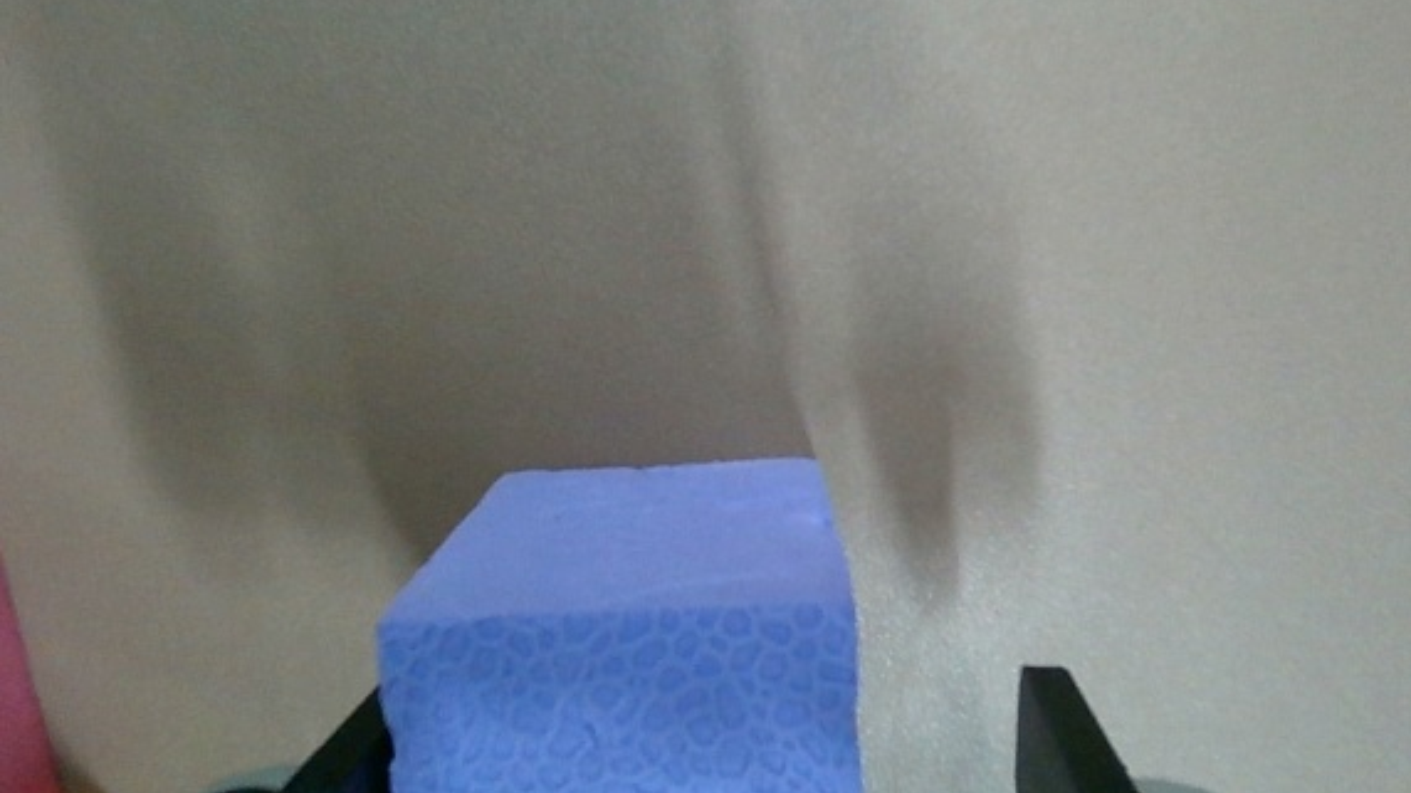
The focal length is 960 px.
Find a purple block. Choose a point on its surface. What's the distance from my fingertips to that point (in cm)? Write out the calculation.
Where the fingertips would meet: at (738, 713), depth ≈ 16.4 cm
Purple block: at (619, 663), depth ≈ 11.7 cm
Forward = object depth - fingertip depth = 11.7 - 16.4 = -4.7 cm
Right of the fingertips ≈ -1.2 cm
Down from the fingertips ≈ -2.4 cm
Straight-line distance = √(forward² + right² + down²) = √((-4.7)² + (-1.2)² + (-2.4)²) = 5.4 cm
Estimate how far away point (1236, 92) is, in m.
0.170
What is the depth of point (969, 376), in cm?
17.5
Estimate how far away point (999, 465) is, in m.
0.178
